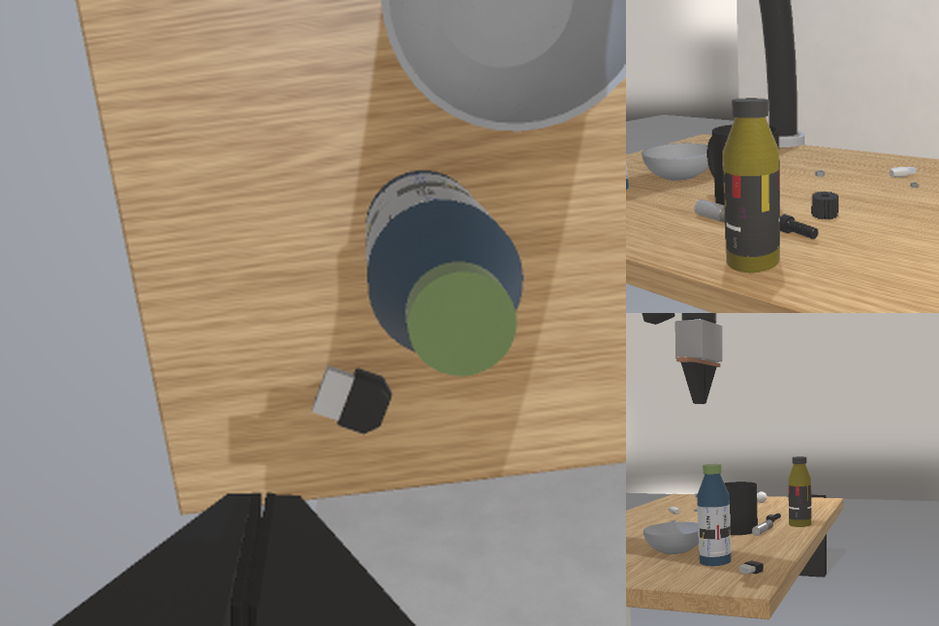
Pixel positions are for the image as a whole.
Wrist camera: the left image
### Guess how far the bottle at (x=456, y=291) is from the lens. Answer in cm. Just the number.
22.9

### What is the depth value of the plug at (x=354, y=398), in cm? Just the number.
39.3

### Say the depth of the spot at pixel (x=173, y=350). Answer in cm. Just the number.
40.7

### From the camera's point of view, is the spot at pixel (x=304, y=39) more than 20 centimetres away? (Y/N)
Y

